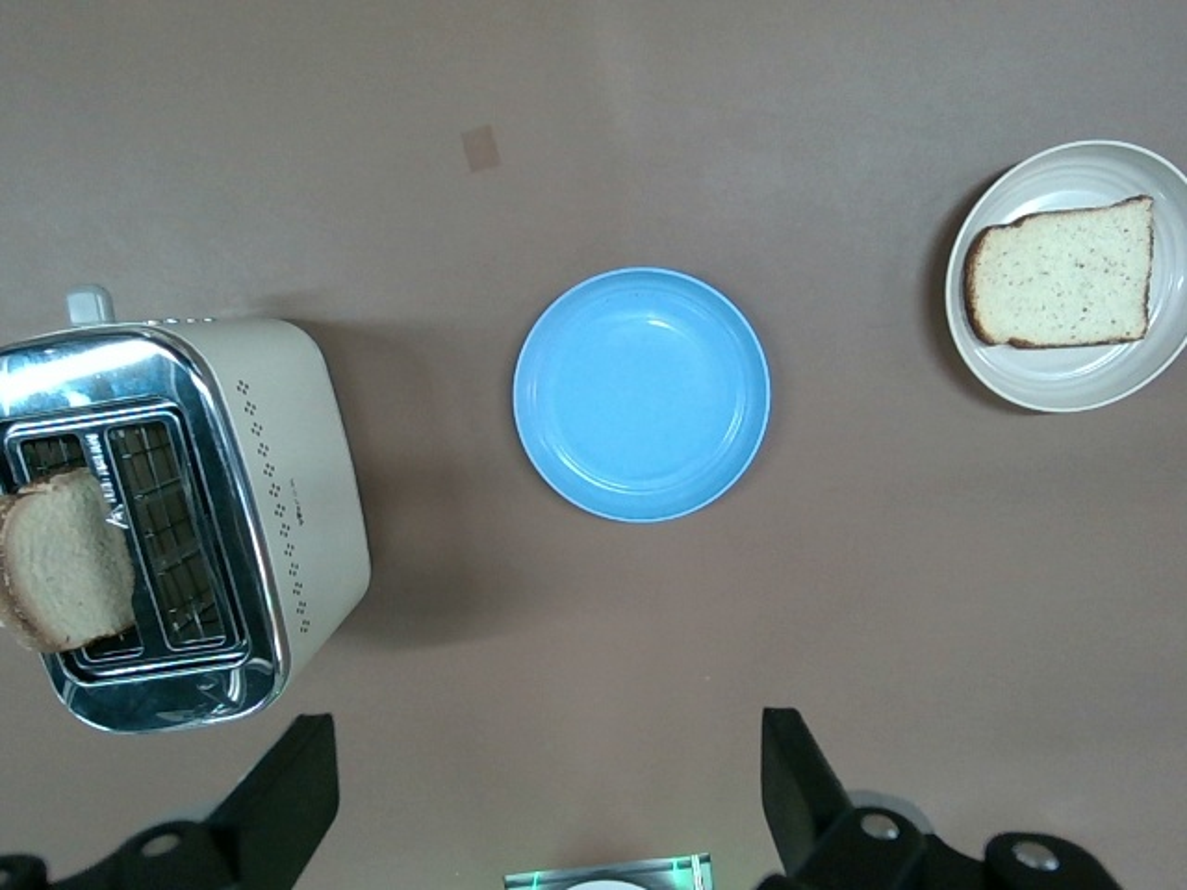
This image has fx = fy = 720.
Which is the smaller physical object here, the bread slice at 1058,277 or the blue plate at 640,371? -> The bread slice.
The bread slice is the destination. Which way should the blue plate at 640,371 be pushed: left or right? -> Right.
Relative to the toaster, is the bread slice on the left or the right in the image? -> Right.
In image coordinates, must the bread slice move up or down to reach the toaster? -> Down.
